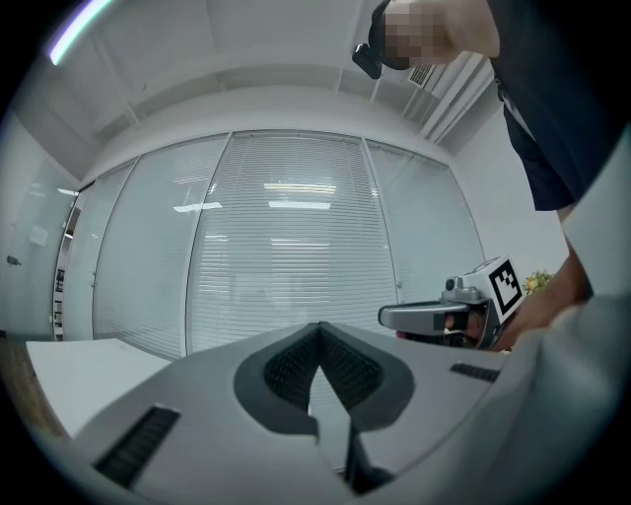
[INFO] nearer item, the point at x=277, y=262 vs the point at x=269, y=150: the point at x=277, y=262
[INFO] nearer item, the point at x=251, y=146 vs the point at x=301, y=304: the point at x=301, y=304
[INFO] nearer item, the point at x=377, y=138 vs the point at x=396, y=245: the point at x=396, y=245
